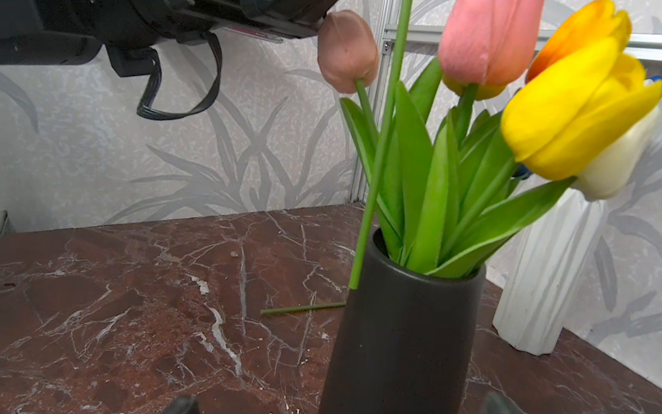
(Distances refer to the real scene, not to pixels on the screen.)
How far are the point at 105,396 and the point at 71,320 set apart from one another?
0.409ft

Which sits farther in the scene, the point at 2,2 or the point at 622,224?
the point at 622,224

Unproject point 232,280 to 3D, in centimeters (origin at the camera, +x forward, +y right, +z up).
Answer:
(52.7, -14.4, -10.1)

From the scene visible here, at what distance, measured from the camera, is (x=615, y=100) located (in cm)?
11.3

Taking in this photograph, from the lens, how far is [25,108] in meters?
0.58

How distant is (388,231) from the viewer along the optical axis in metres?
0.20

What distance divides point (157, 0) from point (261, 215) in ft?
1.90

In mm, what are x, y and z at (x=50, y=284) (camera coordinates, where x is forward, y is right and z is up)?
(461, -356, -92)

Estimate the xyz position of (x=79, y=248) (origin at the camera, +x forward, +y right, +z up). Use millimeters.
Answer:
(542, -375, -58)

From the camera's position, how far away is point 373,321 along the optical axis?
0.634 feet

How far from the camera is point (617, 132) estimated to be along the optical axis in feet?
0.39

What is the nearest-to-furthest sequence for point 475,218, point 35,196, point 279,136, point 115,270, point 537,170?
1. point 537,170
2. point 475,218
3. point 115,270
4. point 35,196
5. point 279,136

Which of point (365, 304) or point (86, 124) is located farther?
point (86, 124)

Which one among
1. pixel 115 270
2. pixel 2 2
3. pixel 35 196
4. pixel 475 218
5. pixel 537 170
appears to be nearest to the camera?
pixel 537 170

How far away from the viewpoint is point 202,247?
23.48 inches

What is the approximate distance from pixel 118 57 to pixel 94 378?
28.5 centimetres

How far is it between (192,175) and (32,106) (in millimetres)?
269

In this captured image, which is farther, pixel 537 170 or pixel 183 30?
pixel 183 30

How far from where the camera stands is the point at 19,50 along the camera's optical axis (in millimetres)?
205

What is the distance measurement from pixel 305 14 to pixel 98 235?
21.96 inches

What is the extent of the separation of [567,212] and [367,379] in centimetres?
35.7

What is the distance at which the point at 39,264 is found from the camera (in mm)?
493

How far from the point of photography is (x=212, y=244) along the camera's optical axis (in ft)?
2.00
